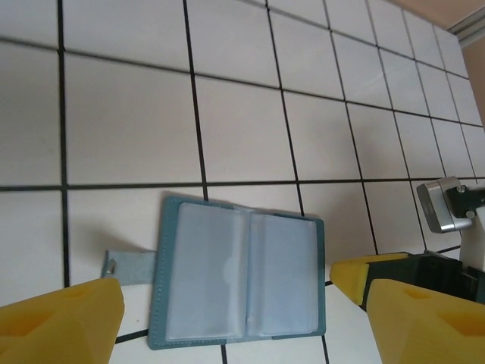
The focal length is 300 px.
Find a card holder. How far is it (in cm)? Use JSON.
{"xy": [239, 277], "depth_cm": 23.3}
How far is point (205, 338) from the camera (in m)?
0.211
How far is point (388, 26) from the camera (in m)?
0.465
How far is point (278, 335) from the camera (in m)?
0.241
